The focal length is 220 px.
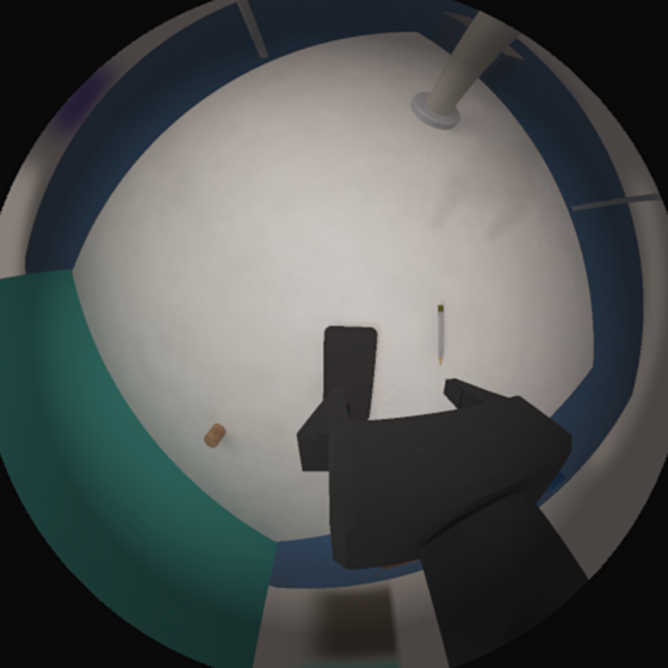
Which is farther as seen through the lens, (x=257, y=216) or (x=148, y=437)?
(x=148, y=437)

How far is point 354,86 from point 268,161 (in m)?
0.23

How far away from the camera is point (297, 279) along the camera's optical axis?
0.30 m

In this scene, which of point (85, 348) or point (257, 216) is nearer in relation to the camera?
point (257, 216)

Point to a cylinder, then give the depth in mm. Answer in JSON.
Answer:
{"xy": [215, 435], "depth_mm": 335}

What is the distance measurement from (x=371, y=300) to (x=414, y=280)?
0.230 ft

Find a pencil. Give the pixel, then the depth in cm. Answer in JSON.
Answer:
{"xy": [440, 333], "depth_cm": 30.8}

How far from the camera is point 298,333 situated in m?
0.32

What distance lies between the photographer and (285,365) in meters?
0.33

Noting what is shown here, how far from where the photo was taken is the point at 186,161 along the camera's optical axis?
0.25m

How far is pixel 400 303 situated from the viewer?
308mm

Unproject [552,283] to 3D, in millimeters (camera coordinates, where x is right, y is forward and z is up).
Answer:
(452, 286, 105)

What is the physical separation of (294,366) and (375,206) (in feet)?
0.88

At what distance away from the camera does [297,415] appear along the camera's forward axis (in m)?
0.35

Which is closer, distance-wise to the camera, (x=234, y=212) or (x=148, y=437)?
(x=234, y=212)

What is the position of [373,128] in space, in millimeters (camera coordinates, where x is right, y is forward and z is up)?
(64, 240, 330)

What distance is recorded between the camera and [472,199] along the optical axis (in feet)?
0.86

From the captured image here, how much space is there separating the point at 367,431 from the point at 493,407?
0.06 m

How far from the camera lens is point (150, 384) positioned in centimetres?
35.6

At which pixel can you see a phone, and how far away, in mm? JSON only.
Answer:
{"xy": [351, 365], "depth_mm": 323}
